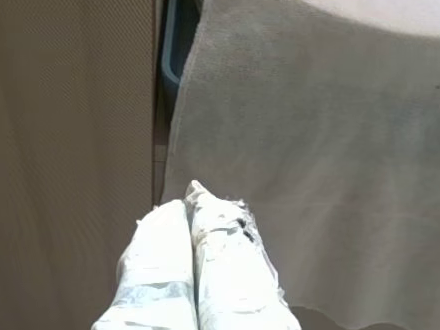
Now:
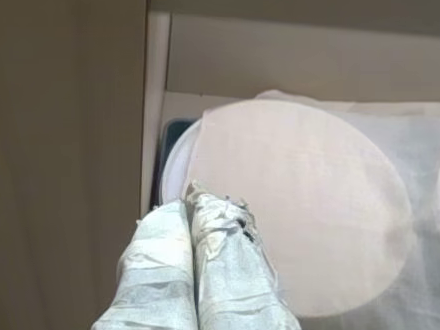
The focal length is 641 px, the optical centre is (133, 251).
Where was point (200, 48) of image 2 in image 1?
out of view
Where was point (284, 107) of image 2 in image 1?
out of view
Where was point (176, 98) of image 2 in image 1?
out of view
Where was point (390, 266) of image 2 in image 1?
out of view
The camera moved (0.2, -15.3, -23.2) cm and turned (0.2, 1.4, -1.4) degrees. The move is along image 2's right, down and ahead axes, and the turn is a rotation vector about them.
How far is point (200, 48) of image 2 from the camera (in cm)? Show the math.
In image 1: out of view, so can't triangulate
Depth ≈ 70.7 cm
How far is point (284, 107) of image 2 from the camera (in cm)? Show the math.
In image 1: out of view, so can't triangulate
Depth ≈ 65.1 cm
